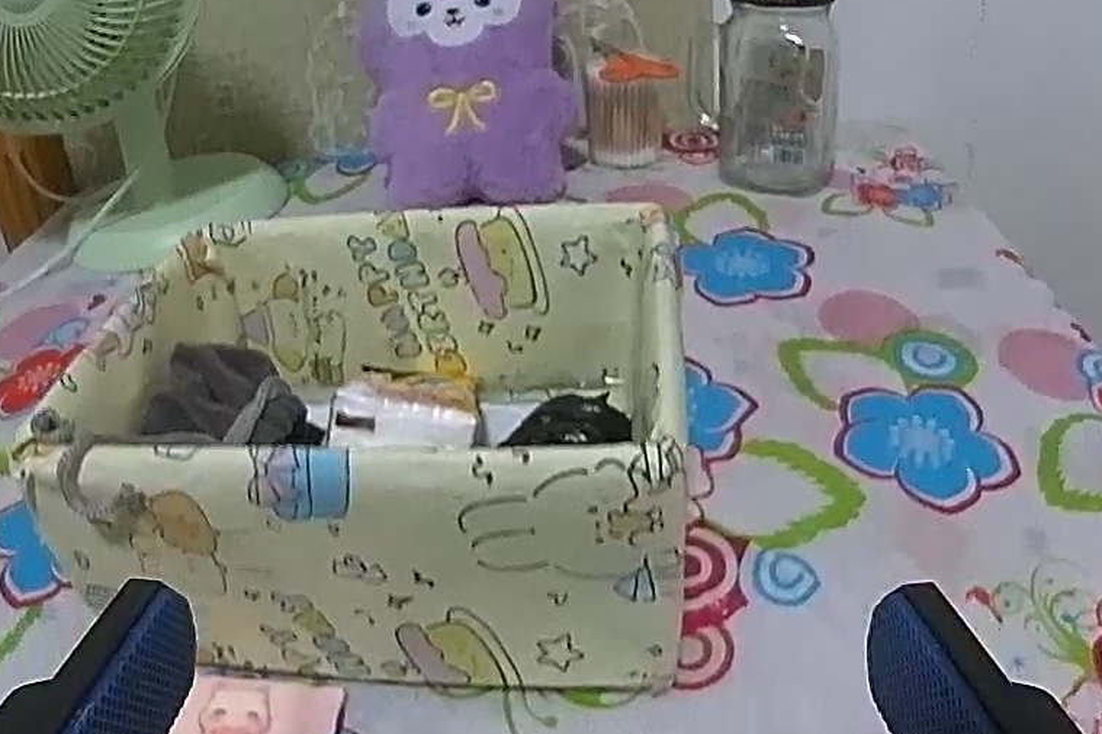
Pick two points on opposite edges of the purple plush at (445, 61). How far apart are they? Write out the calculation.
Physical span ≈ 12.9 cm
Endpoints: (366, 71), (557, 49)
Span in pixels = √((557 − 366)² + (71 − 49)²) = 192 px
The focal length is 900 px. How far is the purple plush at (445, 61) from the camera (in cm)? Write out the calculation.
Depth = focal length × physical span ÷ span in pixels = 900 × 12.9 ÷ 192 = 60.5 cm
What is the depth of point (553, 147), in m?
0.579
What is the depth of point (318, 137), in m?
0.707
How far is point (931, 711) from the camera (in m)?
0.092
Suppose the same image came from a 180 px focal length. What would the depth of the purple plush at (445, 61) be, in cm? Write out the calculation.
Depth = focal length × physical span ÷ span in pixels = 180 × 12.9 ÷ 192 = 12.1 cm
